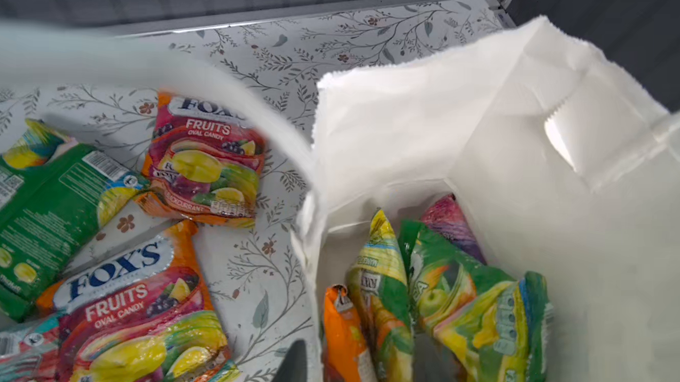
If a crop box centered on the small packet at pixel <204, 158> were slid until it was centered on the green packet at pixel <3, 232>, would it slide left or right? left
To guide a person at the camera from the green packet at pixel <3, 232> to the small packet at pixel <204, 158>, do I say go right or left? right
